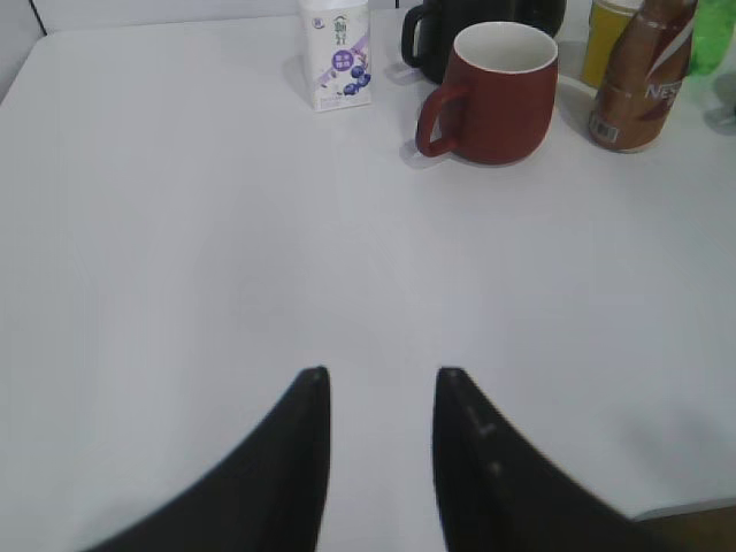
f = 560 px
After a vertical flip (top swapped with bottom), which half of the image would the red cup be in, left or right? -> right
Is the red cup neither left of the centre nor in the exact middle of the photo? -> yes
